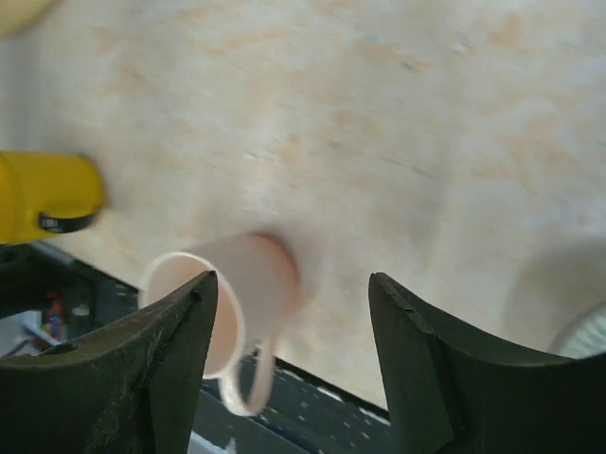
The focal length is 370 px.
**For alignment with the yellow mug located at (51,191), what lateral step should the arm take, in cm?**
Left 22.6 cm.

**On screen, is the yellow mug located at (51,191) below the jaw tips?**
No.

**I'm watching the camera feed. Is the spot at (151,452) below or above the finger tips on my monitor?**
Below.

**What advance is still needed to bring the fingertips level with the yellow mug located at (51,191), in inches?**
6.5 in.

